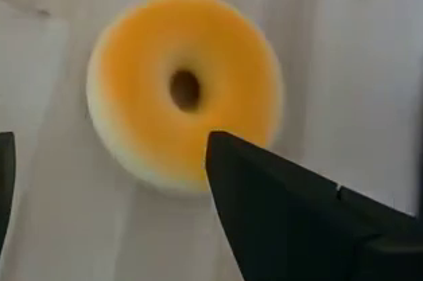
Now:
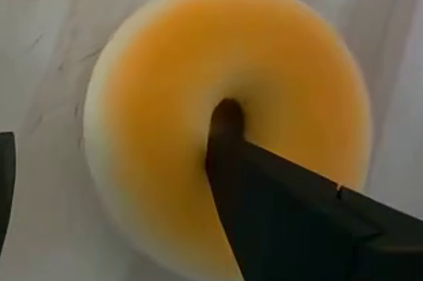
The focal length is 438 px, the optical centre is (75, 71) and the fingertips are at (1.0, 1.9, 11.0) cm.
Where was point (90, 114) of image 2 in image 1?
[91, 97]
